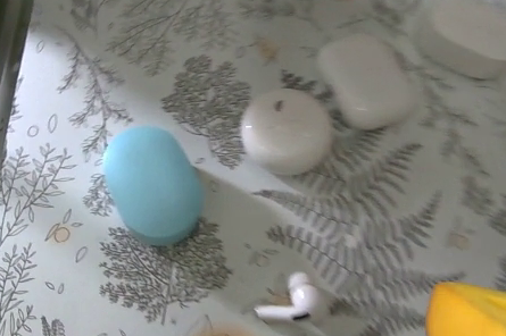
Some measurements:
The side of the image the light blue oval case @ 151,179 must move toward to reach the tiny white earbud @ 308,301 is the right.
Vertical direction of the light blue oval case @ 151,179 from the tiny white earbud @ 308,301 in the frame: up
